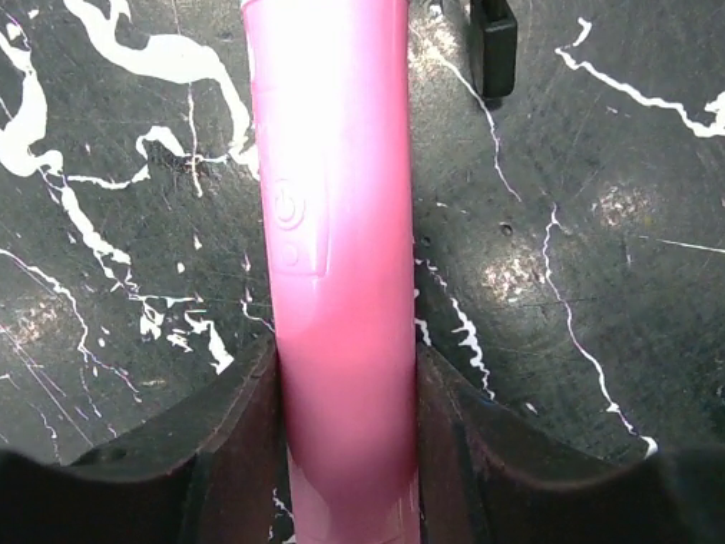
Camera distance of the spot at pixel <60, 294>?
Roughly 15.4 centimeters
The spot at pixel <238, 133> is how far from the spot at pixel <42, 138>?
Roughly 5.3 centimeters
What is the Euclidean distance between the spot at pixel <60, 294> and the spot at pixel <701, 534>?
Roughly 16.0 centimeters
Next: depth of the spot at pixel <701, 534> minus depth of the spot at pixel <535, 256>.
Roughly -11.5 centimeters
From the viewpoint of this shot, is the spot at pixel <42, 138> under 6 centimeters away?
No
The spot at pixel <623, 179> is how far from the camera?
Roughly 14.4 centimeters
